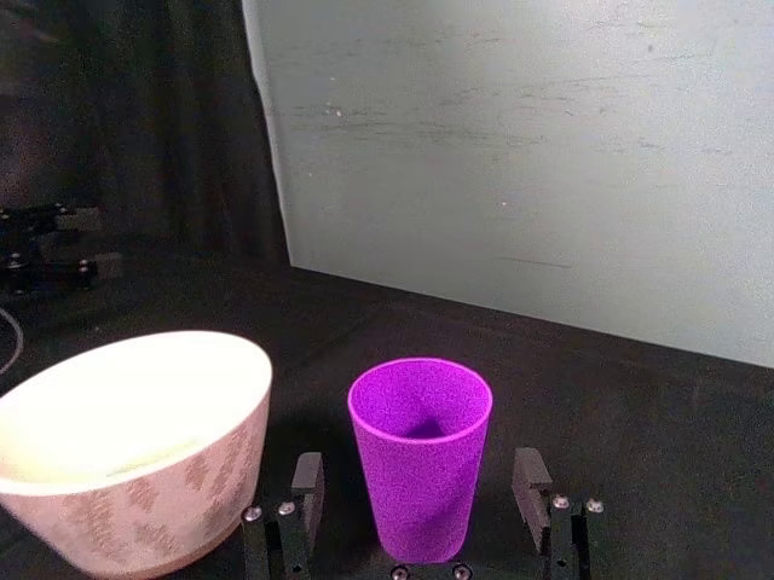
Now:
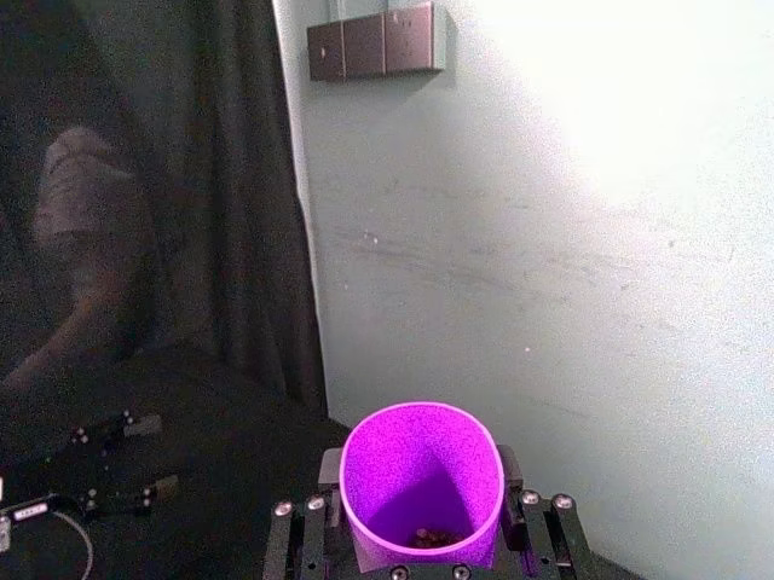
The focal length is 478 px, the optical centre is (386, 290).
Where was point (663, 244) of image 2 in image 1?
[642, 51]
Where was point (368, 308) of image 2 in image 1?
[335, 194]
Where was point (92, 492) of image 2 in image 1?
[15, 255]
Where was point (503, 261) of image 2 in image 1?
[475, 107]
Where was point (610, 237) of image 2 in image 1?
[586, 55]
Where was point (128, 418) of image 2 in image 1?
[61, 208]
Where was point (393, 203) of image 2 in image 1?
[356, 66]
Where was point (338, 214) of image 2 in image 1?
[297, 92]
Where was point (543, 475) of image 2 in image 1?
hidden
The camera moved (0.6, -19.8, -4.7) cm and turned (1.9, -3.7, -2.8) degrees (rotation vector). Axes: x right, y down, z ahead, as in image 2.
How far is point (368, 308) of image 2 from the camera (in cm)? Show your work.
In image 1: (335, 194)
Lens distortion: small
Corrected for the turn = (335, 194) rotated by (-1.9, 3.7, 2.8) degrees = (371, 209)
Parallax in y = 209 − 308 = -99 px
Pixels from centre = 209 − 290 = -81 px
Depth = (focal length × move down − pixels from centre × move ahead) ÷ parallax = (478 × (-19.8) − (-81) × (-4.7)) ÷ (-99) = (-9464.4 − 380.7) ÷ (-99) = -9845.1 ÷ (-99) = 99.4 cm
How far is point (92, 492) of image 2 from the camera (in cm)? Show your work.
In image 1: (15, 255)
Lens distortion: small
Corrected for the turn = (15, 255) rotated by (-1.9, 3.7, 2.8) degrees = (65, 256)
Parallax in y = 256 − 492 = -236 px
Pixels from centre = 256 − 290 = -34 px
Depth = (focal length × move down − pixels from centre × move ahead) ÷ parallax = (478 × (-19.8) − (-34) × (-4.7)) ÷ (-236) = (-9464.4 − 159.8) ÷ (-236) = -9624.2 ÷ (-236) = 40.8 cm
